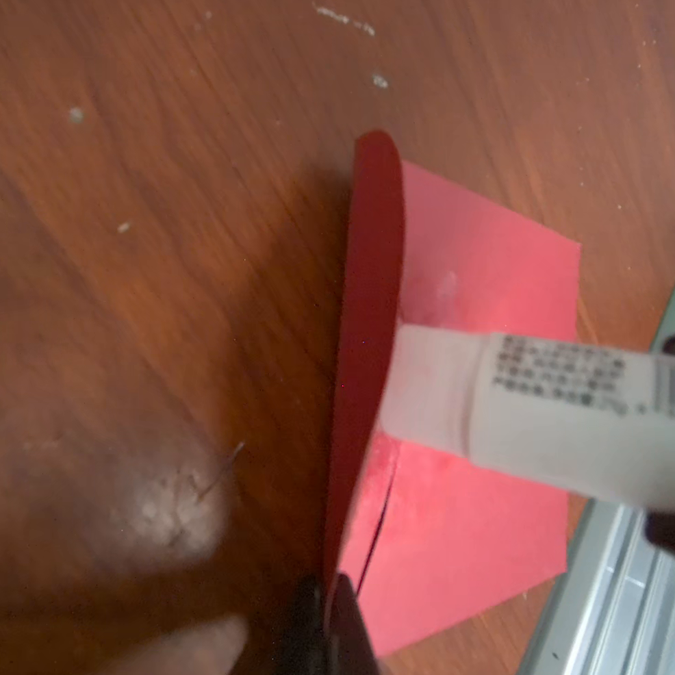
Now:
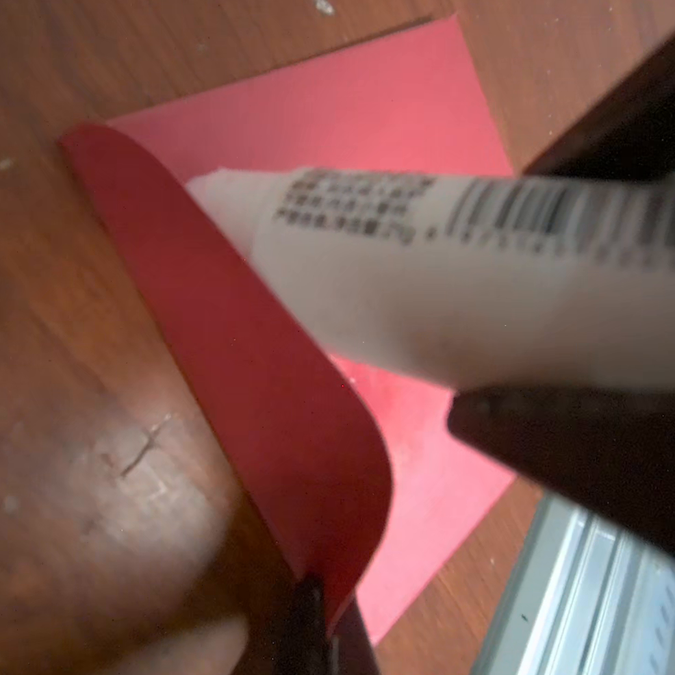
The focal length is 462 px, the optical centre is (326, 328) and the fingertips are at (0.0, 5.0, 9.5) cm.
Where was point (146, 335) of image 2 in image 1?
[227, 372]
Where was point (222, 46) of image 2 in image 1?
[295, 122]
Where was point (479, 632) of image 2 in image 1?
[511, 665]
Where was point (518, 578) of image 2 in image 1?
[548, 618]
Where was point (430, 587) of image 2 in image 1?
[467, 620]
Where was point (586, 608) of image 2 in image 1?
[617, 652]
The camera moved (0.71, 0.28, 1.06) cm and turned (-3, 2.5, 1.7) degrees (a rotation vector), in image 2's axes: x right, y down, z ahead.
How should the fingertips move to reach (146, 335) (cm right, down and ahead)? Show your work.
Same point in image 1: (227, 372)
Lens distortion: small
Corrected for the turn = (227, 372) rotated by (3, -2.5, -1.7) degrees = (207, 351)
Shift in x = 207 - 146 = 61 px
Pixels from centre = 207 - 326 = -119 px
Depth = (focal length * move right - pixels from centre * move ahead) / shift = (462 * 0.71 - (-119) * 1.06) / 61 = (328.02 - (-126.14)) / 61 = 454.16 / 61 = 7.4 cm
Right of the camera = (x - centre x) * depth / focal length = (146 - 326) * 7.4 / 462 = -2.9 cm
Down from the camera = (y - centre y) * depth / focal length = (335 - 328) * 7.4 / 462 = 0.1 cm
From the fingertips = (right, down, depth) - fingertips = (-2.9, 0.1, 7.4) - (0.0, 5.0, 9.5) = (-2.9, -4.9, -2.1) cm
Would closing now pinch that exact spot? no
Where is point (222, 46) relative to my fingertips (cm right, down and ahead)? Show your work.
Same point in image 1: (295, 122)
Lens distortion: small
Corrected for the turn = (295, 122) rotated by (3, -2.5, -1.7) degrees = (267, 93)
Shift in y = 93 - 46 = 47 px
Pixels from centre = 93 - 328 = -235 px
Depth = (focal length * move down - pixels from centre * move ahead) / shift = (462 * 0.28 - (-235) * 1.06) / 47 = (129.36 - (-249.1)) / 47 = 378.46 / 47 = 8.1 cm
Right of the camera ~ -1.8 cm
Down from the camera ~ -4.6 cm
From the fingertips = (right, down, depth) - fingertips = (-1.8, -4.6, 8.1) - (0.0, 5.0, 9.5) = (-1.8, -9.6, -1.4) cm
Would closing now pinch that exact spot? no
